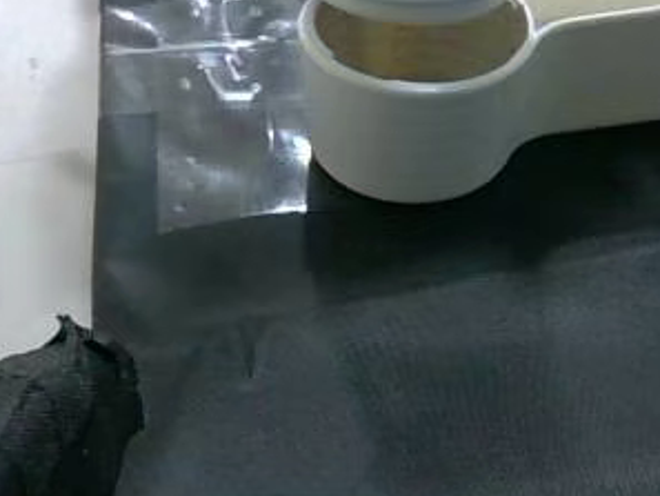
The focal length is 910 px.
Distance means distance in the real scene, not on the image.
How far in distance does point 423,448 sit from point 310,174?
0.271ft

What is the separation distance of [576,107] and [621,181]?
2.1 centimetres

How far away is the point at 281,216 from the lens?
21.4cm

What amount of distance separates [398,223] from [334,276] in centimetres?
2.3

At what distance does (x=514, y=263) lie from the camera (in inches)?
7.91

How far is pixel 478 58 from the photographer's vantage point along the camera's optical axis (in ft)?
0.657

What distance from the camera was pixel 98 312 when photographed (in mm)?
198

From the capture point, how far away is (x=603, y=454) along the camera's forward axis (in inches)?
6.58

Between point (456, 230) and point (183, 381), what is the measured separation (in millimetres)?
72

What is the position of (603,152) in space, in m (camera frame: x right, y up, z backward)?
(0.069, 0.024, -0.227)

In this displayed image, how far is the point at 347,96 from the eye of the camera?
0.205 meters

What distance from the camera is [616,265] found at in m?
0.201

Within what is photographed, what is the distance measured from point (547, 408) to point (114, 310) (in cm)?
9.4

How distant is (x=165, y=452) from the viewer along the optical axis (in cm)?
17.1

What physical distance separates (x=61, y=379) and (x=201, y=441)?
91 mm

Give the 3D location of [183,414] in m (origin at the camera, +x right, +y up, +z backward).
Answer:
(-0.029, -0.033, -0.177)

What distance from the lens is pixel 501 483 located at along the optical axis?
163 mm

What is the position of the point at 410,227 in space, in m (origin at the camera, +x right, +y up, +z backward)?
(0.019, 0.004, -0.210)
